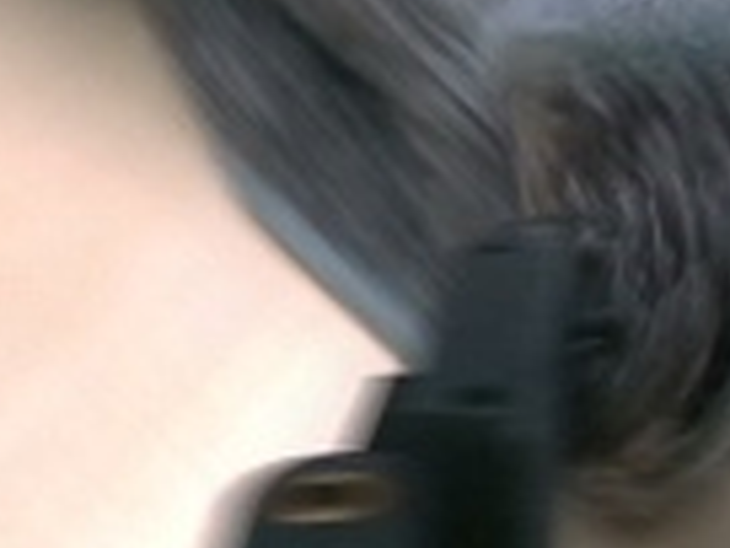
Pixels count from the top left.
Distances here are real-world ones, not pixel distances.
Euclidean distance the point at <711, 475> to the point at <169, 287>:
82 mm
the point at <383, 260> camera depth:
159 mm
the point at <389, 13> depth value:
173 mm
